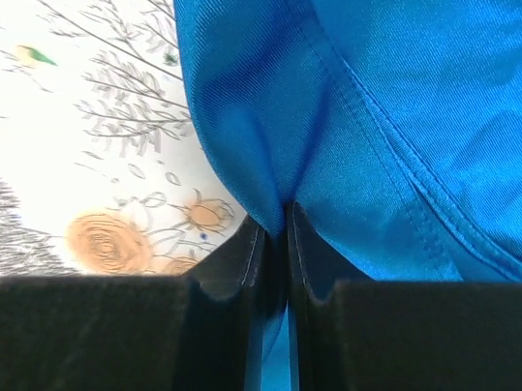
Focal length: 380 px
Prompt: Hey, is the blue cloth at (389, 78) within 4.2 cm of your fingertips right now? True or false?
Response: false

